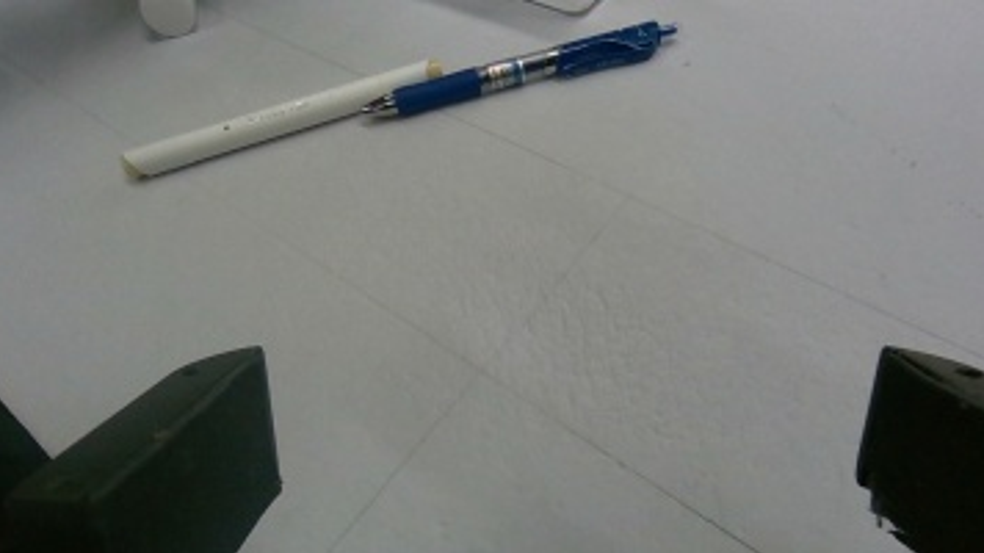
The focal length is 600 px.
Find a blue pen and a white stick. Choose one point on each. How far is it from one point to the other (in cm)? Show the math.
Blue pen: pixel (623, 48), depth: about 26.8 cm
White stick: pixel (338, 103), depth: about 27.3 cm
Offset in the image plane: about 13.1 cm
Depth offset = 27.3 - 26.8 = 0.5 cm
Distance = sqrt(offset in the image plane^2 + depth offset^2) = sqrt(13.1^2 + 0.5^2) = 13.1 cm
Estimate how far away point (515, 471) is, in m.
0.181
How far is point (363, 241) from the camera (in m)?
0.234
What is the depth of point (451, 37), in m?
0.297
